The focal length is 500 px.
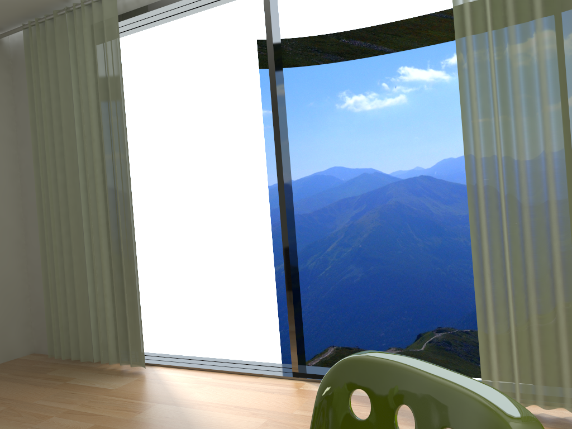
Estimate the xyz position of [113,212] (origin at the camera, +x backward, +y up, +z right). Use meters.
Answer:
(-3.44, 0.01, -1.20)

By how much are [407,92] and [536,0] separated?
6701 mm

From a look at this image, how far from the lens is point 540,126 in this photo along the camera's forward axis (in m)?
2.21

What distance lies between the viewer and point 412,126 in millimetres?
8684

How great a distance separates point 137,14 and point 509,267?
9.36 feet

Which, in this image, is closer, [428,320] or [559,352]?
[559,352]

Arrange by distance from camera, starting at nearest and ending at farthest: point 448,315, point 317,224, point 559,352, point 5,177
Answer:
point 559,352 → point 5,177 → point 448,315 → point 317,224

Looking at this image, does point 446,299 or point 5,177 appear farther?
point 446,299

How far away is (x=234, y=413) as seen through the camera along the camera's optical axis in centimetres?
252

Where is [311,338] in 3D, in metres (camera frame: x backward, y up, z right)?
(-9.18, -2.29, 0.47)

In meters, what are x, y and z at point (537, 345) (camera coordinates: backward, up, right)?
(-2.22, -0.59, 1.13)

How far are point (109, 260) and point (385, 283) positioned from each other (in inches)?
248

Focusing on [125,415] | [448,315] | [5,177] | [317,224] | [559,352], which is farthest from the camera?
[317,224]

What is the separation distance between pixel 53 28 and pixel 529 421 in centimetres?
405

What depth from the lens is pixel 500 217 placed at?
2307mm

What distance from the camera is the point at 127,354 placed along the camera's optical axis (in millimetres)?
3444

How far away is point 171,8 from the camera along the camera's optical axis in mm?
3334

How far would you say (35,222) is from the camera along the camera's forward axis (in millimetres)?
4026

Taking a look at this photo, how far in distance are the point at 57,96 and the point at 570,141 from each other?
3348 millimetres

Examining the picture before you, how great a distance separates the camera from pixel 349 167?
357 inches

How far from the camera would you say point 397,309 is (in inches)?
349

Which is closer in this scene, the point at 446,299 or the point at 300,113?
the point at 446,299

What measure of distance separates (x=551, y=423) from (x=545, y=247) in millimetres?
757
